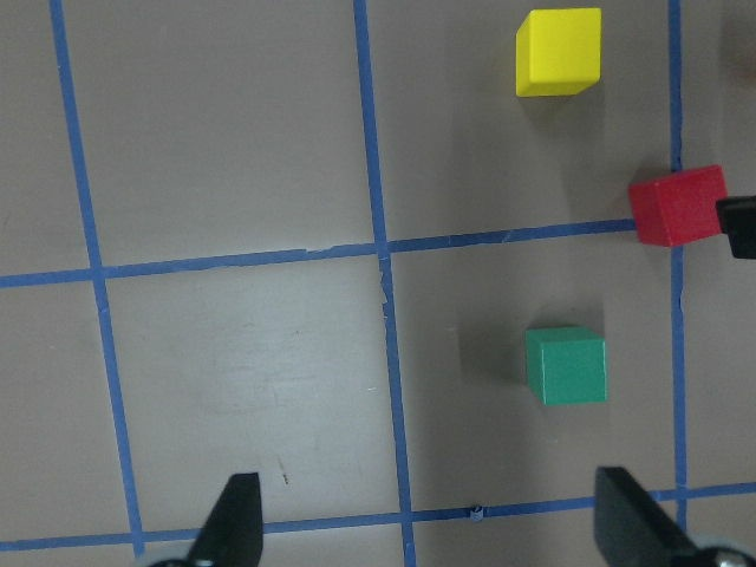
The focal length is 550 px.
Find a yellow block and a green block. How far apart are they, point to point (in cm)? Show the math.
Yellow block: pixel (558, 40), depth ~ 38.2 cm
Green block: pixel (565, 354), depth ~ 41.1 cm
Difference across the image ~ 22.4 cm
Depth difference = 41.1 - 38.2 = 2.9 cm
Distance = sqrt(difference across the image**2 + depth difference**2) = sqrt(22.4**2 + 2.9**2) = 22.6 cm
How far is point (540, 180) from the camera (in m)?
0.443
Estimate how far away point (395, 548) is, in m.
0.486
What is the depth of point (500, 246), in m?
0.450
